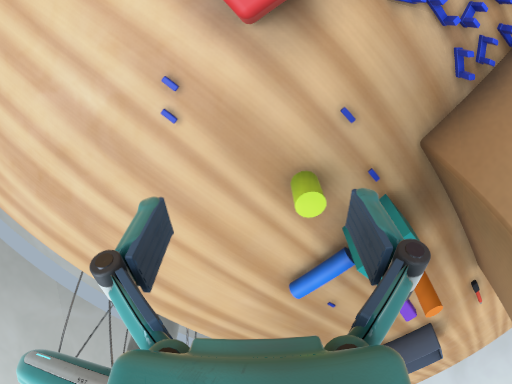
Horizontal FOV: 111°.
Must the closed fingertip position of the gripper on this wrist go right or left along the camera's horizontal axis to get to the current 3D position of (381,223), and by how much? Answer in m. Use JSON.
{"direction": "right", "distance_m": 0.052}

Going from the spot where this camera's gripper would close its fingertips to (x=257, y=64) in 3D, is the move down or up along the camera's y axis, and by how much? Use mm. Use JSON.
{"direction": "up", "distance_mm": 99}

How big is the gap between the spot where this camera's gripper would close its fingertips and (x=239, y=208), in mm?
102

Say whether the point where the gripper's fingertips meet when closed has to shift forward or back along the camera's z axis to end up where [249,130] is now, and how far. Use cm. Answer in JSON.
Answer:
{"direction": "forward", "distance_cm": 6.1}

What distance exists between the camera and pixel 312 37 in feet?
0.516

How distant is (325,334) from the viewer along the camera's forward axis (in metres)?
0.377

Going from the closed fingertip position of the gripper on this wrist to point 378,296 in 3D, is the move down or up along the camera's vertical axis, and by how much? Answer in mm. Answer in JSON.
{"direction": "down", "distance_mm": 23}

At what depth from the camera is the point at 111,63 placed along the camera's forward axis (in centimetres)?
16.4

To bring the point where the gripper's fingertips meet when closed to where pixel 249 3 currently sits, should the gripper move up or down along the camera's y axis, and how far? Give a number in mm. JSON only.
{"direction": "up", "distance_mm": 100}

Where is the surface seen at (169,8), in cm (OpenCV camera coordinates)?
(-6.0, -12.7, 14.5)

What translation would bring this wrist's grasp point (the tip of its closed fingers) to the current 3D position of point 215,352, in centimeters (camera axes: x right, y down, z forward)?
(-1.1, 2.8, -8.2)

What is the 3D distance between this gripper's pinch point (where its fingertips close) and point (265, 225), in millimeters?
114

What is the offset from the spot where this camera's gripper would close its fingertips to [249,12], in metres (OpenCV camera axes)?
(-0.004, -0.097, -0.030)

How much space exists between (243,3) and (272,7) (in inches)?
1.29

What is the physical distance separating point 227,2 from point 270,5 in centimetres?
2.2

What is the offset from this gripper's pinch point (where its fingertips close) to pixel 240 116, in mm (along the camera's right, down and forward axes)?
(-13, -66, 54)

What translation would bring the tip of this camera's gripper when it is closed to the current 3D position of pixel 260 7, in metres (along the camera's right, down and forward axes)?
(0.001, -0.099, -0.030)

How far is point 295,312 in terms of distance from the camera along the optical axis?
1.096ft

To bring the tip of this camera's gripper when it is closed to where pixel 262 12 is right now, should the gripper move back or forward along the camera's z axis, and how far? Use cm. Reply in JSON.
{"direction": "back", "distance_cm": 1.9}

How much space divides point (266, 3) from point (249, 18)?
12mm
